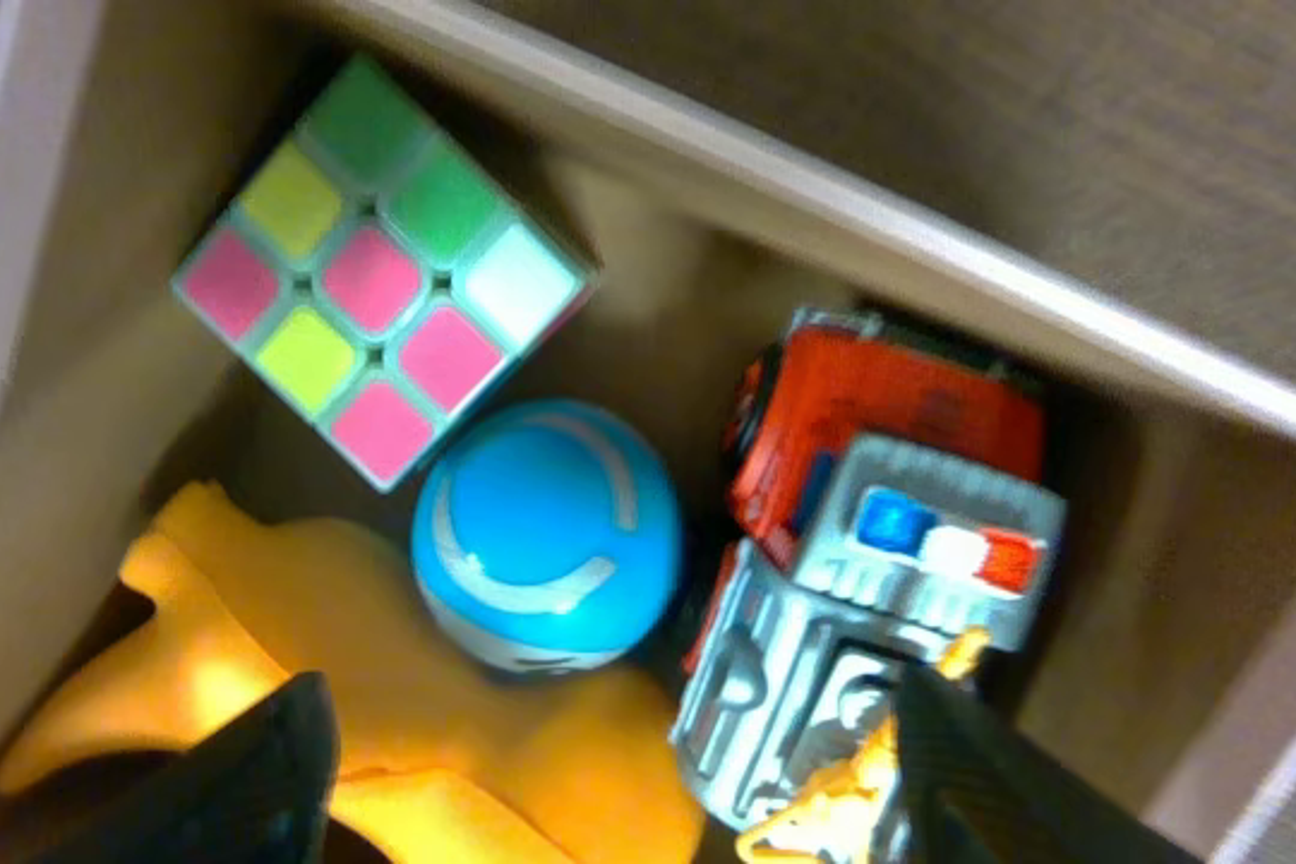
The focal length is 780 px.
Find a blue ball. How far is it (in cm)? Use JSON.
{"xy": [548, 512], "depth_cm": 15.0}
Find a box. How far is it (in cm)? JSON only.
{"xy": [1189, 694], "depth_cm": 11.3}
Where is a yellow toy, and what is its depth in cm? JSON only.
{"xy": [495, 771], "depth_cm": 15.7}
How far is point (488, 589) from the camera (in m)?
0.151
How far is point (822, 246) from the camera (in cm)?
13.5
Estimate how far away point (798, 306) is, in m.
0.190
